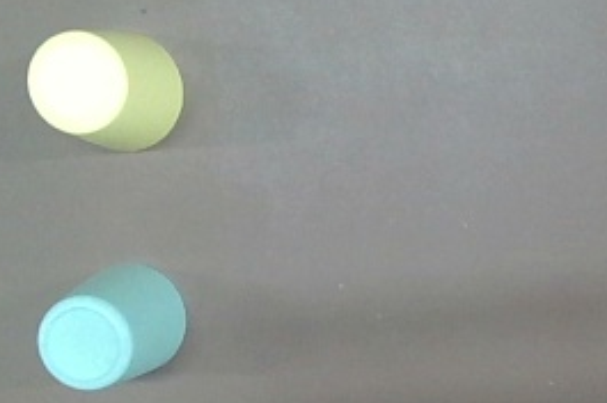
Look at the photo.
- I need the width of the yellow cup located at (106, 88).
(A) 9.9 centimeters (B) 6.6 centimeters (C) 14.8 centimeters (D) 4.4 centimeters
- (B)
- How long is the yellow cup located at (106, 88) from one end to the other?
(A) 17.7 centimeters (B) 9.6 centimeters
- (B)
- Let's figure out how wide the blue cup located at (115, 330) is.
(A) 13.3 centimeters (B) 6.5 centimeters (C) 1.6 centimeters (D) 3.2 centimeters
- (B)
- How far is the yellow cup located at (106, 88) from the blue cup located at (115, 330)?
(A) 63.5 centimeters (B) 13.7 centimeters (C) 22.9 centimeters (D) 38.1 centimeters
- (B)
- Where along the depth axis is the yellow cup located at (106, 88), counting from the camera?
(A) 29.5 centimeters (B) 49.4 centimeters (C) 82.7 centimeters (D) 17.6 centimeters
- (B)
